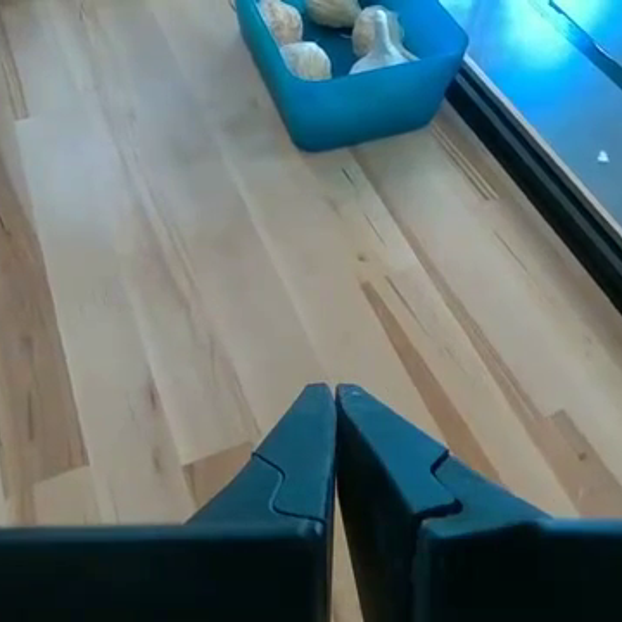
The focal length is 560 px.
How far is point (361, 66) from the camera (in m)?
0.405
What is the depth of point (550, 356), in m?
0.324
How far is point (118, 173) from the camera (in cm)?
39.2
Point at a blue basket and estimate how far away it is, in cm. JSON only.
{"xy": [344, 111], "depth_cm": 37.1}
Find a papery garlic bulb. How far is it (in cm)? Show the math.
Position in the image: (303, 54)
Endpoints: (285, 61), (329, 61)
Apparent span = 329 - 285 = 44 px
Physical span ≈ 3.1 cm
Depth = focal length × physical span / apparent span = 560 × 3.1 / 44 = 39.5 cm
